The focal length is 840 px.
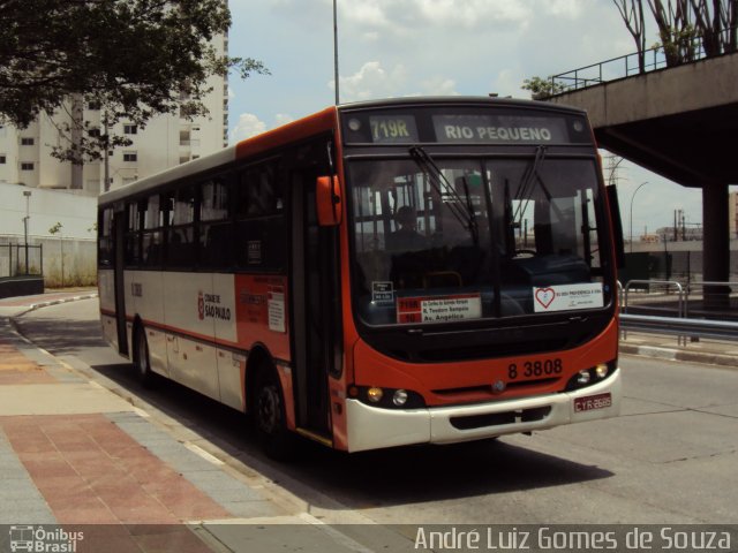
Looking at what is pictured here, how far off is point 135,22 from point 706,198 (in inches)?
868

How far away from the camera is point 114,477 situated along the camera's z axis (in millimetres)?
6539

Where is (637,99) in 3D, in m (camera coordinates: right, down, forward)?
(8.12, -5.36, 25.42)

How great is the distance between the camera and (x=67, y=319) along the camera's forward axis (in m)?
27.1

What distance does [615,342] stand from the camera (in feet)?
22.8

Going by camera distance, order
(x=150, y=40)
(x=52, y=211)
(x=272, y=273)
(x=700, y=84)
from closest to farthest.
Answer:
(x=272, y=273) < (x=150, y=40) < (x=700, y=84) < (x=52, y=211)

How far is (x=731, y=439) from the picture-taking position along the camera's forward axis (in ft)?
27.1

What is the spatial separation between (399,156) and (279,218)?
1.49 metres

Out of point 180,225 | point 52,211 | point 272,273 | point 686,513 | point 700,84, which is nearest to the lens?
point 686,513

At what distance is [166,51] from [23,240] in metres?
32.2

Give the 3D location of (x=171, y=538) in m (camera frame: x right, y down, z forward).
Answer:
(-1.19, 1.58, 5.05)

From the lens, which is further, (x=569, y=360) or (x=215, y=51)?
(x=215, y=51)

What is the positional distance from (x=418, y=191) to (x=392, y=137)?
0.47 m

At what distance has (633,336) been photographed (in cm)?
1842

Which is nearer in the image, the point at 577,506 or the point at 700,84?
the point at 577,506

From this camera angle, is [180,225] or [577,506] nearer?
[577,506]

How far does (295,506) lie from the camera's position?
20.2ft

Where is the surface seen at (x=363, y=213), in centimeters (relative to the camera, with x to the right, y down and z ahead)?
(-4, -46, 620)

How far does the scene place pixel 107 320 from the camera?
14609mm

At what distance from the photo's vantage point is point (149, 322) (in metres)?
11.9

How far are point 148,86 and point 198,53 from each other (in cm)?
158

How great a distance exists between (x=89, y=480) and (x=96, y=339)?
1500cm

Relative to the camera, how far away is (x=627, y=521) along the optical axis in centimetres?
568
